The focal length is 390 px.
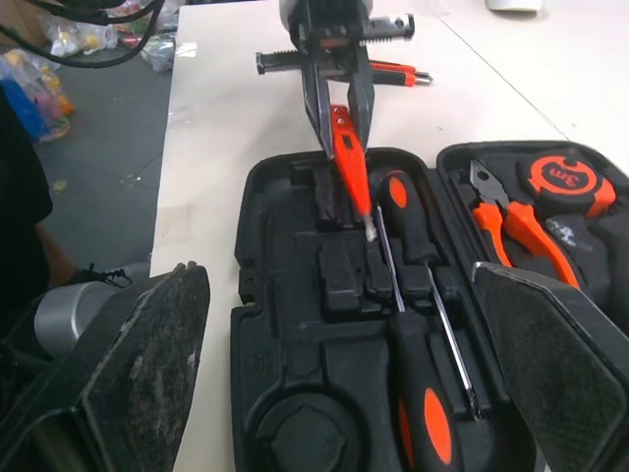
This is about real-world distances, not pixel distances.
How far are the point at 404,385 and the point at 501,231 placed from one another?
0.14 meters

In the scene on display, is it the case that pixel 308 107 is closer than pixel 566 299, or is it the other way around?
pixel 566 299

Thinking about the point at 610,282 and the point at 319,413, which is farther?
the point at 610,282

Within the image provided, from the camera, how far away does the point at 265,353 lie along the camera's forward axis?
206 millimetres

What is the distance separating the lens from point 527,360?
0.250ft

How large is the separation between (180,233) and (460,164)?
22.9 centimetres

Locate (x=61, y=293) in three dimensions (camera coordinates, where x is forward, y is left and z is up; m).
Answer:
(0.386, 0.256, -0.055)

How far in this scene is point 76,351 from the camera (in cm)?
5.8

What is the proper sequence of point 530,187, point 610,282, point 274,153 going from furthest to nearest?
point 274,153
point 530,187
point 610,282

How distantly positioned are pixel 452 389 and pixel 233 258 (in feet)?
0.54

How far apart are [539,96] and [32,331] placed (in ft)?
1.90

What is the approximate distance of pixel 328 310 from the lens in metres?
0.23

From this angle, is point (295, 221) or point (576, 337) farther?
point (295, 221)

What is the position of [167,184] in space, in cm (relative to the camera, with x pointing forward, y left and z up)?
(33.2, 12.8, 4.7)

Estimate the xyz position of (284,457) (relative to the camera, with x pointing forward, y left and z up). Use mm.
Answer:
(178, 14, -102)

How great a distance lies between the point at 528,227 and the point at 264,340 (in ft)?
0.63

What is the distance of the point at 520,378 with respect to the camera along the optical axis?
0.08 meters

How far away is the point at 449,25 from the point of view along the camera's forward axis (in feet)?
1.83

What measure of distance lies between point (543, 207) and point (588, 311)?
250 millimetres

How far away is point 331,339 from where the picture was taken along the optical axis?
0.22 metres

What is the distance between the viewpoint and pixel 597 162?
11.95 inches

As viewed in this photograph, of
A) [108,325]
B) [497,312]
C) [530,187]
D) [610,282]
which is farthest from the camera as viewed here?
[530,187]

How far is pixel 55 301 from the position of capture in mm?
378
